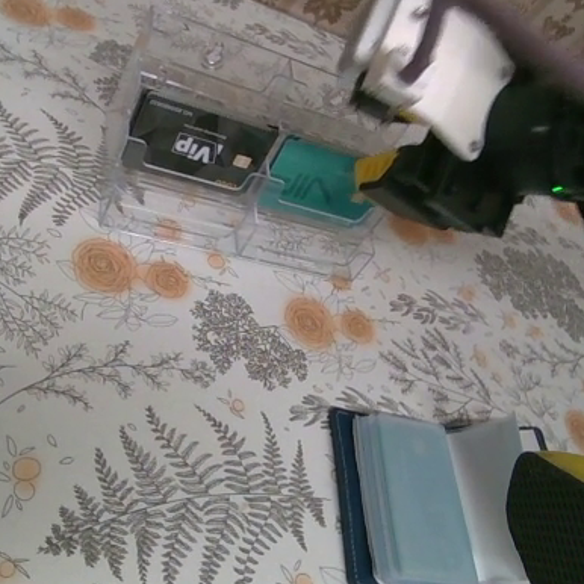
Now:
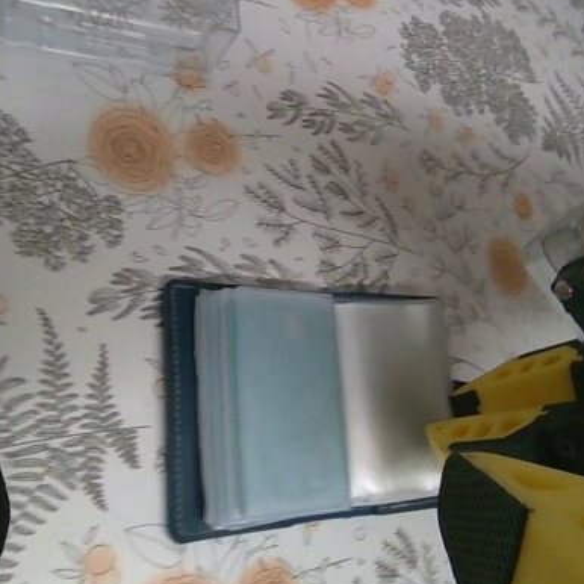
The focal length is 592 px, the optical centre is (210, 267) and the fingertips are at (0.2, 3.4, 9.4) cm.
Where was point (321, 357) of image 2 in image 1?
[442, 469]
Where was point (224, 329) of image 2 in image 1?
[373, 441]
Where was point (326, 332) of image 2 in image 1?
[442, 452]
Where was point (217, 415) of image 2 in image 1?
[374, 500]
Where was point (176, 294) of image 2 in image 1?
[339, 417]
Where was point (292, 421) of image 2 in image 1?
[426, 513]
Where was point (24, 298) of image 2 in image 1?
[253, 404]
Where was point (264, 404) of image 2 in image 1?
[405, 497]
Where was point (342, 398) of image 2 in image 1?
[460, 502]
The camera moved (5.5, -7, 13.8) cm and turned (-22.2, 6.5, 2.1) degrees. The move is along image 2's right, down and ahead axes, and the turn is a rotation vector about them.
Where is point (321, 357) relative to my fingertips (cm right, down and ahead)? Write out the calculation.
In image 1: (442, 469)
Lens distortion: small
Without the rotation = (442, 469) rotated by (22.2, -6.5, -2.1) degrees = (360, 223)
Parallax in y = 223 - 357 = -134 px
Pixels from centre = 223 - 267 = -44 px
Depth = (focal length * move down - pixels from centre * move ahead) / parallax = (592 * (-7) - (-44) * 13.8) / (-134) = (-4144 - (-607.2)) / (-134) = -3536.8 / (-134) = 26.4 cm
Right of the camera = (x - centre x) * depth / focal length = (321 - 210) * 26.4 / 592 = 4.9 cm
Down from the camera = (y - centre y) * depth / focal length = (357 - 267) * 26.4 / 592 = 4.0 cm
From the fingertips = (right, down, depth) - fingertips = (4.9, 4.0, 26.4) - (0.2, 3.4, 9.4) = (4.7, 0.6, 17.0) cm
Would the fingertips close on that exact spot? no
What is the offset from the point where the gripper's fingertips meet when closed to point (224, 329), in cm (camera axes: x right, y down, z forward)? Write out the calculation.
In image 1: (373, 441)
Lens distortion: small
Without the rotation = (373, 441) rotated by (22.2, -6.5, -2.1) degrees = (299, 201)
Parallax in y = 201 - 329 = -128 px
Pixels from centre = 201 - 267 = -66 px
Depth = (focal length * move down - pixels from centre * move ahead) / parallax = (592 * (-7) - (-66) * 13.8) / (-128) = (-4144 - (-910.8)) / (-128) = -3233.2 / (-128) = 25.3 cm
Right of the camera = (x - centre x) * depth / focal length = (224 - 210) * 25.3 / 592 = 0.6 cm
Down from the camera = (y - centre y) * depth / focal length = (329 - 267) * 25.3 / 592 = 2.6 cm
From the fingertips = (right, down, depth) - fingertips = (0.6, 2.6, 25.3) - (0.2, 3.4, 9.4) = (0.4, -0.8, 15.9) cm
Would the fingertips close on that exact spot? no
